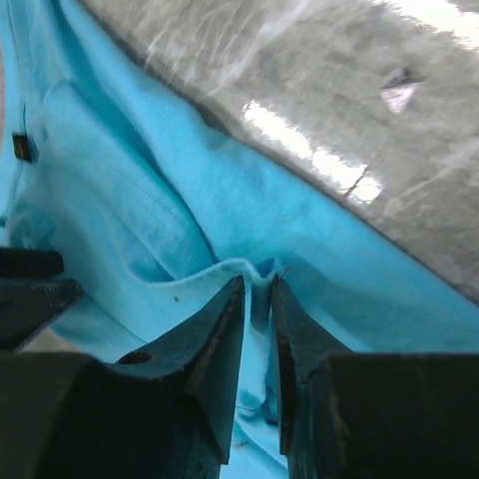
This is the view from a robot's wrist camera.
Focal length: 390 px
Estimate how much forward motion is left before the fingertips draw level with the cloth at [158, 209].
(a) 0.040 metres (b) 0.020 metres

(a) 0.040 metres

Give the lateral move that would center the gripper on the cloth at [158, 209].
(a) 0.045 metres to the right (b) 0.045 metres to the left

(b) 0.045 metres to the left

